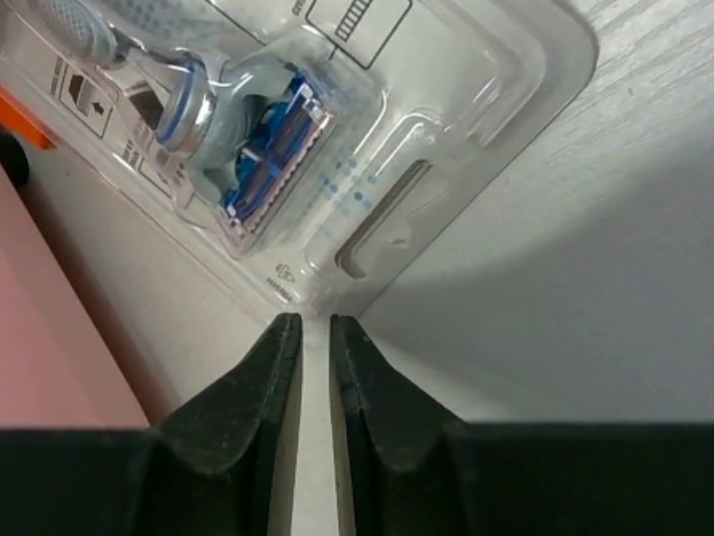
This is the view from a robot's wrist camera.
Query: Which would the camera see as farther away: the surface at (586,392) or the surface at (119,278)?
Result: surface at (119,278)
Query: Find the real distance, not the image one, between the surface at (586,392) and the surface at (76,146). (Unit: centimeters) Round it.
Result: 14
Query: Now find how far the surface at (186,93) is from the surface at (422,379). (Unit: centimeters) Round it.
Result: 8
